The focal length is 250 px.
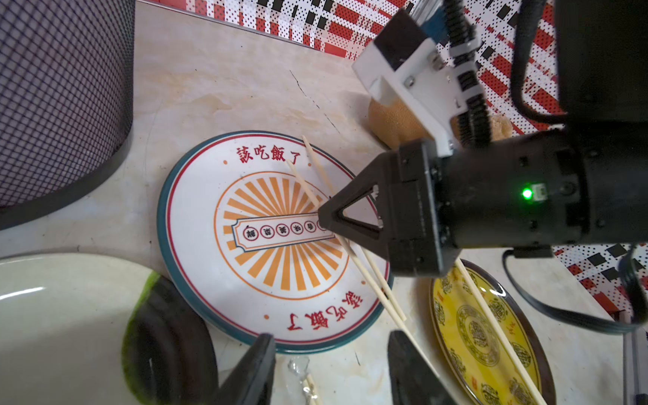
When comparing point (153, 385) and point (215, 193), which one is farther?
point (215, 193)

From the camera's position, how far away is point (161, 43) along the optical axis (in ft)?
1.044

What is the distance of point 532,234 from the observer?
0.118m

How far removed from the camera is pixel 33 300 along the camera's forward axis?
131 millimetres

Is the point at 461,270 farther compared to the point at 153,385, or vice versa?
the point at 461,270

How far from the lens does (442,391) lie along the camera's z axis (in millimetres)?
66

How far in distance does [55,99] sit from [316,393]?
0.706 feet

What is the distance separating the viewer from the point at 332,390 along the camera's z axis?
0.173 m

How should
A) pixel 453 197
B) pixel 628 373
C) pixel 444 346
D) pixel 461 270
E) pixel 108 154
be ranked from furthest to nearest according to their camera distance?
1. pixel 628 373
2. pixel 461 270
3. pixel 444 346
4. pixel 108 154
5. pixel 453 197

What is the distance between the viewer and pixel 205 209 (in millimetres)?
202

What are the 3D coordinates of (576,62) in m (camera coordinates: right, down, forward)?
(0.097, -0.050, 0.095)

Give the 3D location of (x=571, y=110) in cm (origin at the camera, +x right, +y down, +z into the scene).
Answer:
(10.4, -3.6, 10.4)

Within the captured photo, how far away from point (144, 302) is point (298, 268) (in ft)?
0.337

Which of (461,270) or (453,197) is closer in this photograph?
(453,197)

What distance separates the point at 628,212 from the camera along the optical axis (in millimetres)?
98

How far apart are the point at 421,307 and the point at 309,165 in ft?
0.597

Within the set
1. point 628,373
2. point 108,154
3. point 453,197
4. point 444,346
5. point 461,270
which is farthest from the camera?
point 628,373

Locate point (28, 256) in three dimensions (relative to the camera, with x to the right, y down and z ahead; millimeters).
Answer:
(-150, 25, 133)

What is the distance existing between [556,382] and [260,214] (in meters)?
0.364

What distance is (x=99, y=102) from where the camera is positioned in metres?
0.158

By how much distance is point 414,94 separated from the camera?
0.528 ft

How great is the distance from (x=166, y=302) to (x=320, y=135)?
0.265 meters

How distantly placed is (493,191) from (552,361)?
31.1cm
